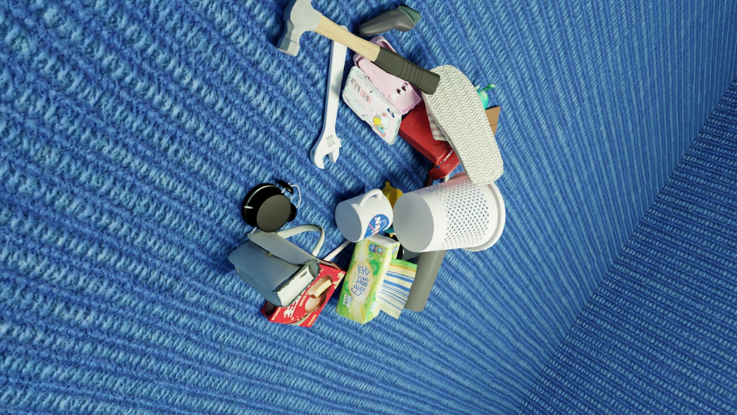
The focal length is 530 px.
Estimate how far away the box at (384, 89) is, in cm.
105.9
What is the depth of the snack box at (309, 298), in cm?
115.4
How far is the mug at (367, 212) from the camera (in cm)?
114.0
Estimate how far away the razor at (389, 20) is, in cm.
100.3
